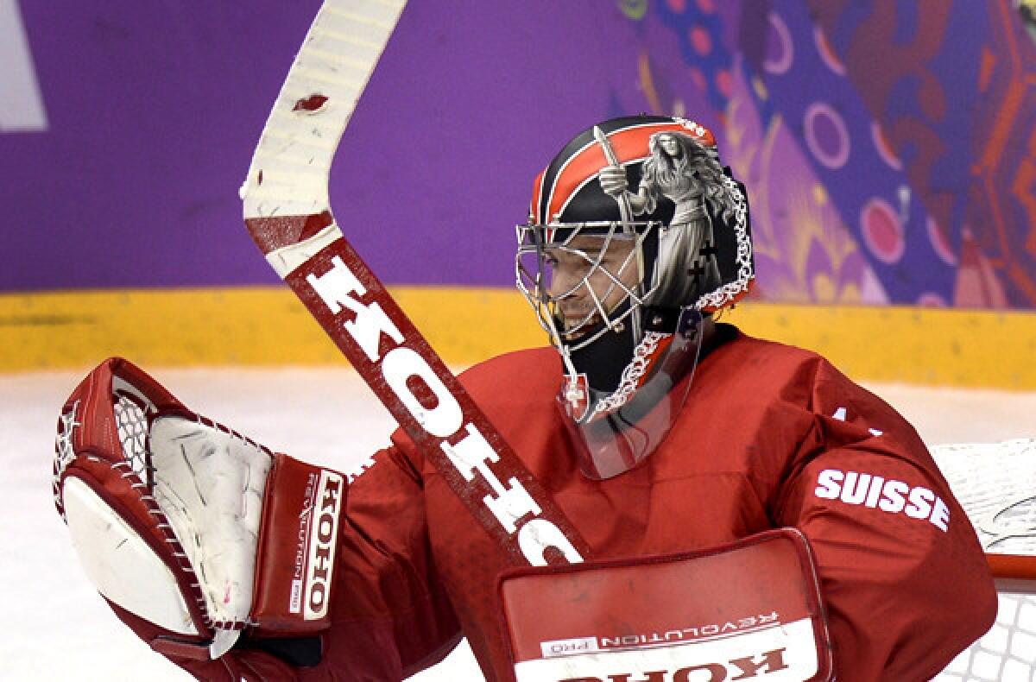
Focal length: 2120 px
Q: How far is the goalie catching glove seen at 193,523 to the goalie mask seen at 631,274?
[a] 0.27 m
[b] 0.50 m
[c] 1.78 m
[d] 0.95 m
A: [b]
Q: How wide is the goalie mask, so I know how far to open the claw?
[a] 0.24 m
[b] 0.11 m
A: [a]
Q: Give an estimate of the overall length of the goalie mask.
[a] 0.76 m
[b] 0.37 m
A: [b]
